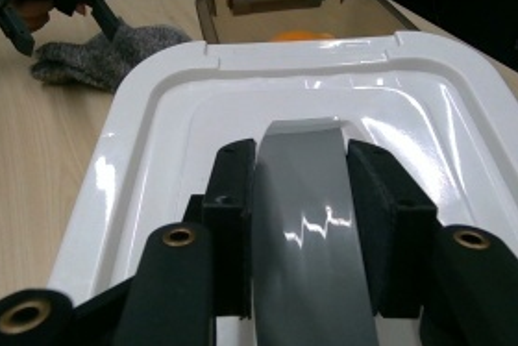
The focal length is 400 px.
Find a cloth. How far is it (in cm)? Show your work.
Pixel: (95, 63)
Edge pixels: (36, 79), (188, 38)
Size in the image = sqrt((188 - 36)**2 + (79 - 38)**2) = 157 px
Physical size ~ 18.1 cm
Distance from the camera = focal length * physical size / size in the image = 400 * 18.1 / 157 = 46.1 cm
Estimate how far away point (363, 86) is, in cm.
18.7
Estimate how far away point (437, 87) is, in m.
0.182
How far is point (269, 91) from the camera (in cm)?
18.2
